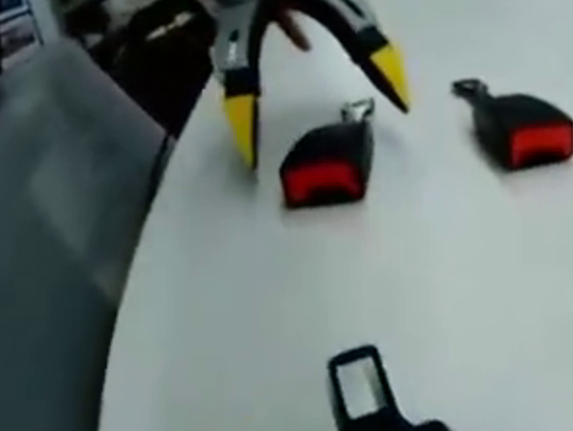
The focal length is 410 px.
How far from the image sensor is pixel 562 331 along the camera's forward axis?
0.425 feet

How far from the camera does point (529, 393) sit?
117 mm

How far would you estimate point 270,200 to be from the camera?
0.910ft

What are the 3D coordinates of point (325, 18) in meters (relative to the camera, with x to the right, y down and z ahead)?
(0.020, -0.149, 0.284)

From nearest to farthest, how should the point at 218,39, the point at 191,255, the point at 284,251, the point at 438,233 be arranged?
the point at 438,233 < the point at 284,251 < the point at 191,255 < the point at 218,39

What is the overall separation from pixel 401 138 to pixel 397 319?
6.43 inches

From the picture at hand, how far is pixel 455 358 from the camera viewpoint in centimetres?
14.1

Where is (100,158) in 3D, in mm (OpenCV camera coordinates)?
(-175, -58, 350)

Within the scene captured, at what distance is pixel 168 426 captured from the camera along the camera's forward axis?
0.165 m

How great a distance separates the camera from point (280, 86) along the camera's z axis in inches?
19.15

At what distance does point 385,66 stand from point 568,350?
0.209 metres

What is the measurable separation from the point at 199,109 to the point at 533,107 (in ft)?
1.373

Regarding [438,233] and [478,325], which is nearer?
[478,325]

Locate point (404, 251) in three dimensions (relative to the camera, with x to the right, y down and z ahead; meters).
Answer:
(0.059, 0.018, 0.197)

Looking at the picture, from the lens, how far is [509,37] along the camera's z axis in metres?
0.443

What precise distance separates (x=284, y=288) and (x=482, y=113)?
0.169 m

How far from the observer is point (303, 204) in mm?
258

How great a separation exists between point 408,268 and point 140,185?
28.5 cm

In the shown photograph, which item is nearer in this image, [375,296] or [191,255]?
[375,296]

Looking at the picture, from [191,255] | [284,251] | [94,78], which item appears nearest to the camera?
[284,251]

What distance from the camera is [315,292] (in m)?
0.196

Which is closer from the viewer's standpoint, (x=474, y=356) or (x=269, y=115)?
(x=474, y=356)

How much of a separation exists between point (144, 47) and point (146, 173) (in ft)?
3.055
